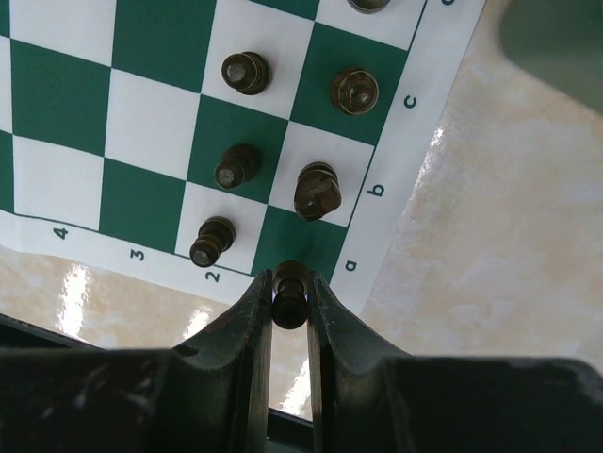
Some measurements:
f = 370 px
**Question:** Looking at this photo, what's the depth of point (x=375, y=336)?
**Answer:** 3.3 in

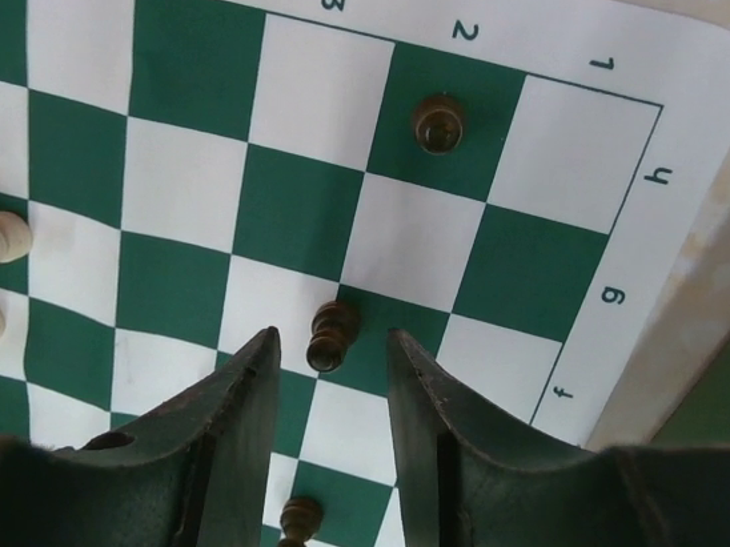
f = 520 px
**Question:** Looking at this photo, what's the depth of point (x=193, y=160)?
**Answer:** 6.3 in

